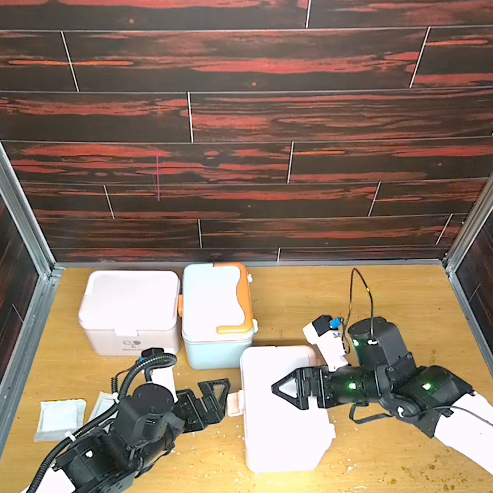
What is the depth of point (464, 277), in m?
1.248
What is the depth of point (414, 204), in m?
1.090
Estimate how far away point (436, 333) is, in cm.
107.9
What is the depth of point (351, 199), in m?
1.070
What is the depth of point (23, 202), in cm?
107.9
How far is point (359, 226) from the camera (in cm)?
114.4
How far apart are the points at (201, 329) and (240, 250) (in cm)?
39.2
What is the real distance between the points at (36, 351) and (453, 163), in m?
1.107
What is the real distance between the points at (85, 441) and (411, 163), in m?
0.911
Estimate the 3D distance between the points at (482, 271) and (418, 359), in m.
0.311
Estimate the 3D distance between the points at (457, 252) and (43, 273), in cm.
119.8
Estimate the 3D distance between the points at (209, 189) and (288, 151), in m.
0.210
